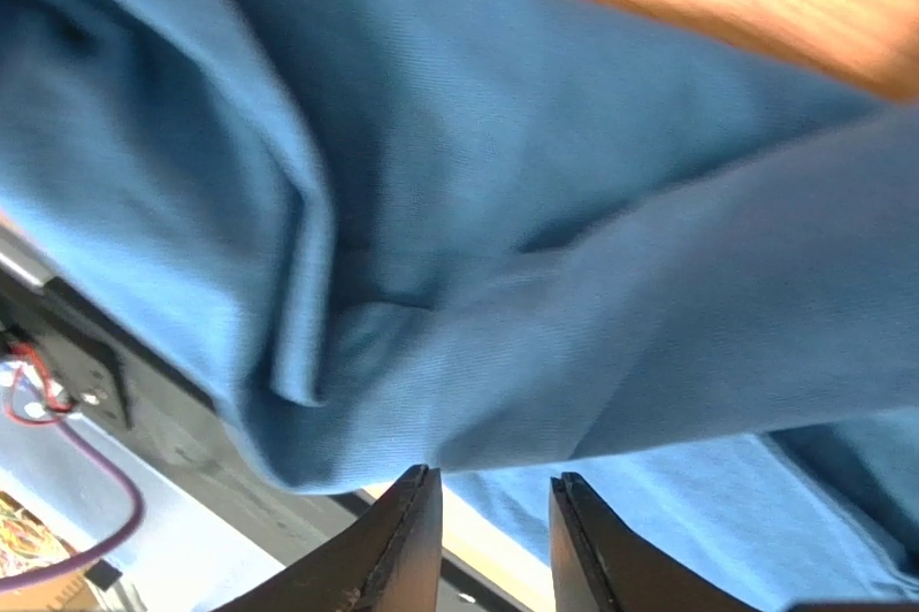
Question: Is the fingertip distance to the blue cloth near (510, 236) shorter than 0.069 m?
Answer: Yes

